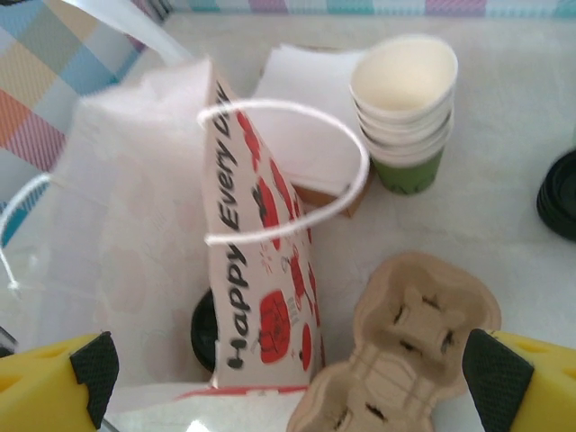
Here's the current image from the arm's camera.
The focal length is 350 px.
If you measured from the camera, how much farther would the spot at (248, 42) be than the spot at (382, 256) in centimeters? Answer in JSON.
Answer: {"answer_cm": 25.1}
What's the z-distance of the spot at (569, 274) from the camera in centimeters? Answer in JSON.
Answer: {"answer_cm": 34.3}
Please report the distance between the lens and the spot at (442, 241). Answer in centimeters. Answer in JSON.
Answer: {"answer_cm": 39.5}
Measure the straight-line distance from the spot at (472, 414) to the spot at (442, 241). Answer in centimeters. Answer in JSON.
Answer: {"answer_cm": 17.1}
The spot at (472, 414) — depth in centimeters? Answer in JSON.
Answer: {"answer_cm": 32.2}
Along the viewing direction, how far away is the spot at (374, 97) in centimeters? Answer in JSON.
Answer: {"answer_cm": 32.3}
